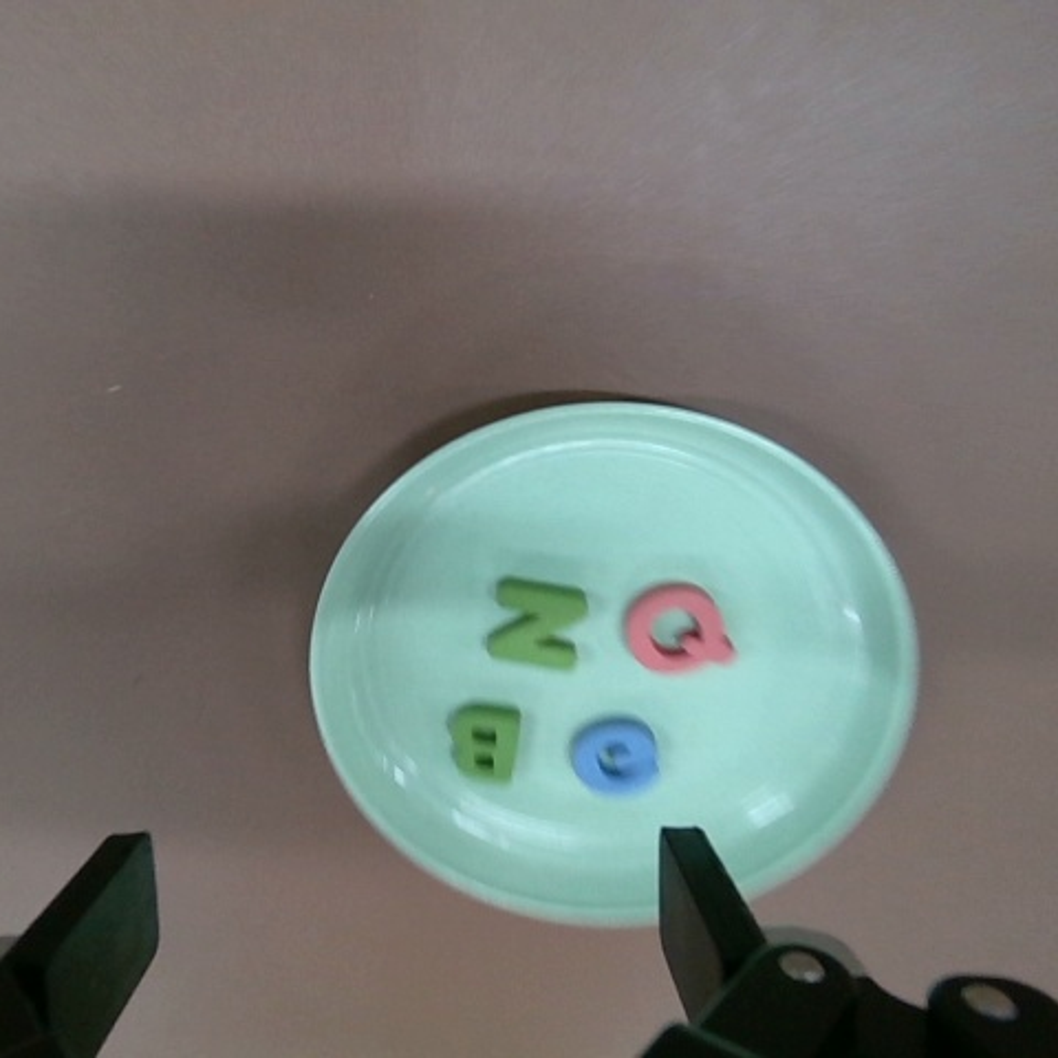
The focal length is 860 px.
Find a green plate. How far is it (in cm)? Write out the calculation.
Position in the image: (616, 660)
Opposite edges: (321, 733), (903, 591)
Size in the image = sqrt((903 - 321)^2 + (733 - 591)^2) = 599 px
Physical size: about 19.7 cm
Distance = focal length * physical size / size in the image = 860 * 19.7 / 599 = 28.3 cm
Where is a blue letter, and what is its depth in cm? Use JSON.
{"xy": [613, 759], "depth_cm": 31.3}
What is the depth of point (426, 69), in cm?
24.5
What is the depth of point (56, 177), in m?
0.27
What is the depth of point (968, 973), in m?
0.34
